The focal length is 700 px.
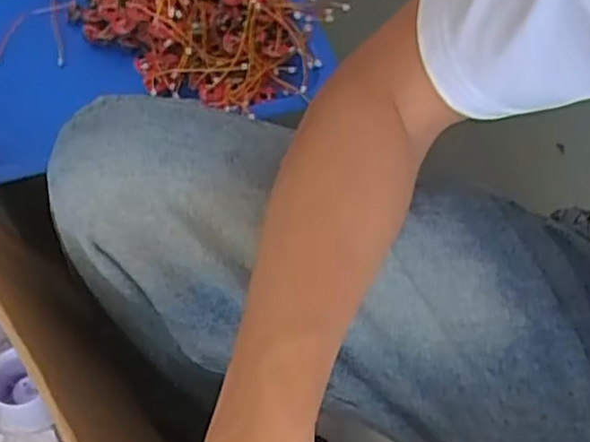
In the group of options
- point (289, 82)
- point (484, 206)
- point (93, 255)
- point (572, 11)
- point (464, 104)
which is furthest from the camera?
point (289, 82)

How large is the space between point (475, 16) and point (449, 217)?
153 mm

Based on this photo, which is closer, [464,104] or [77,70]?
[464,104]

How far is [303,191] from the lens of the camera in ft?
1.227

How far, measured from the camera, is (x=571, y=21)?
31.1cm

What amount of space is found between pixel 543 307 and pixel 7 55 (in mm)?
465

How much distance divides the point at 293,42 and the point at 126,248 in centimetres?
27.3

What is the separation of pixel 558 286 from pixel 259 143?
21.6 centimetres

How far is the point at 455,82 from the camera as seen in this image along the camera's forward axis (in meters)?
0.353

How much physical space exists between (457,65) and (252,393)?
0.184m

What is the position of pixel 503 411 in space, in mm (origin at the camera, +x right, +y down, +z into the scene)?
(127, 117, 436)

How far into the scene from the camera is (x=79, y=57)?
597mm

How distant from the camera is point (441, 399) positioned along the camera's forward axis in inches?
17.08

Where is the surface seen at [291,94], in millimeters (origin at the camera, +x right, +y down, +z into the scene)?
(-3, -103, 582)

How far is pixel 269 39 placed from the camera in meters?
0.595

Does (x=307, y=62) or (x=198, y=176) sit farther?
(x=307, y=62)

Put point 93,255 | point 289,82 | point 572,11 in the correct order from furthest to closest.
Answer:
point 289,82, point 93,255, point 572,11

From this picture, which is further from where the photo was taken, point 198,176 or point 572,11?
point 198,176

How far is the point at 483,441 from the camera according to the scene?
438 mm

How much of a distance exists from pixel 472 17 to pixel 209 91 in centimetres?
28.7

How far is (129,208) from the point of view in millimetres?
379

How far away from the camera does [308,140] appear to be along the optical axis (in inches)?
15.97

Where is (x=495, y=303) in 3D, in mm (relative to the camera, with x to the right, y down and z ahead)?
(123, 52, 444)
